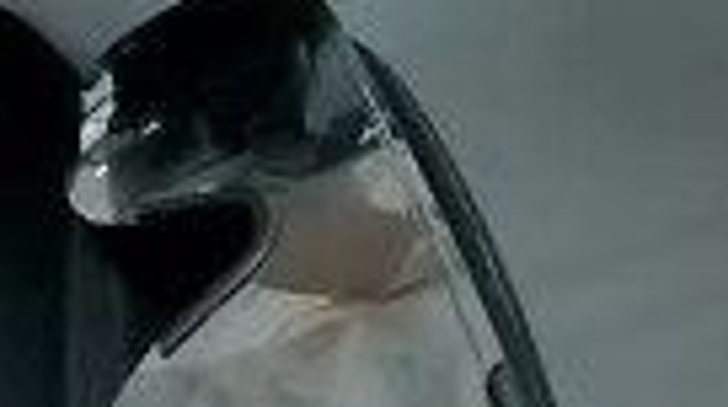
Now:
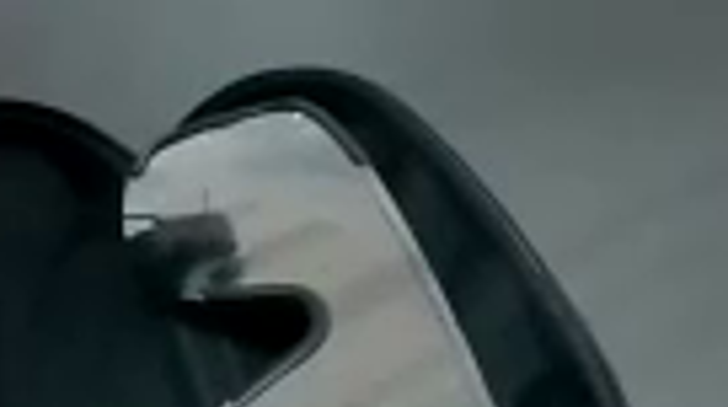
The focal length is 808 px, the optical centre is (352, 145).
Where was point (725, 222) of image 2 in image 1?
out of view
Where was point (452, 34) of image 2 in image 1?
[476, 19]
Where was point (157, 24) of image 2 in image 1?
out of view
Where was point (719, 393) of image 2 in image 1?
out of view
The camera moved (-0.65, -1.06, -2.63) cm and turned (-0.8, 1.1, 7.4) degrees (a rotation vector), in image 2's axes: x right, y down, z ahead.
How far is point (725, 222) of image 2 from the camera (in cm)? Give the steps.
Match in image 1: out of view, so can't triangulate
Depth ≈ 26.6 cm
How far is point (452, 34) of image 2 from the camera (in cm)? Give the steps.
Match in image 1: (476, 19)
Lens distortion: small
Corrected for the turn = (476, 19) rotated by (0.8, -1.1, -7.4) degrees = (443, -6)
Disparity in y = -6 - 34 = -40 px
Pixels from centre = -6 - 145 = -151 px
Depth = (focal length × move down - pixels from centre × move ahead) / disparity = (808 × (-1.06) - (-151) × (-2.63)) / (-40) = (-856.48 - 397.13) / (-40) = -1253.61 / (-40) = 31.3 cm
